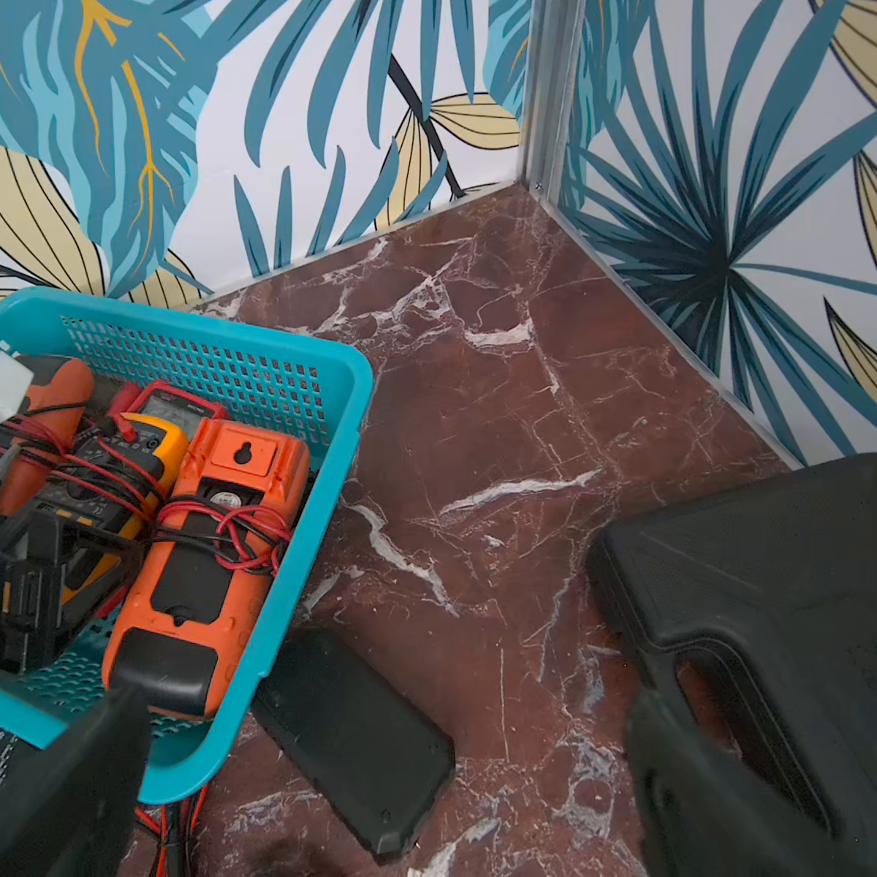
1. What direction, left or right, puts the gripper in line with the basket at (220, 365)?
It's left for the basket at (220, 365).
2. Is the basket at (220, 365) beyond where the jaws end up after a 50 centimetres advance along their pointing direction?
No.
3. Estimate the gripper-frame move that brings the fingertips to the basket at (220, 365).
Shift 13.1 centimetres left, 4.5 centimetres down and 31.8 centimetres forward.
